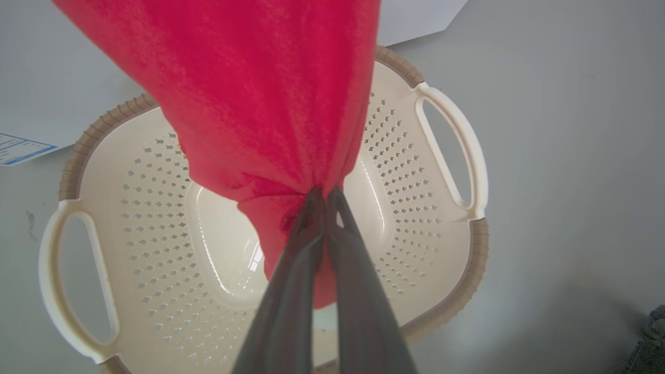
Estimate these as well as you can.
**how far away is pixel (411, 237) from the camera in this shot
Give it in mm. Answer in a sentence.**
The distance between the lens and pixel (411, 237) is 308 mm.

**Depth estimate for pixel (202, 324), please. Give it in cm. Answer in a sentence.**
From where the picture was taken, pixel (202, 324) is about 24.4 cm away.

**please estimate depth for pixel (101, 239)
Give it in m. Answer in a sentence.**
The distance between the lens and pixel (101, 239) is 0.189 m.

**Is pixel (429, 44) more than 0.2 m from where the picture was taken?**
yes

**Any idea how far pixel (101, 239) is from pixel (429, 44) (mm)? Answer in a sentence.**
The distance separating pixel (101, 239) and pixel (429, 44) is roughly 463 mm.

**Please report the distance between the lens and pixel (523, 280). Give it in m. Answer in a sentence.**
The range from the camera to pixel (523, 280) is 0.352 m.

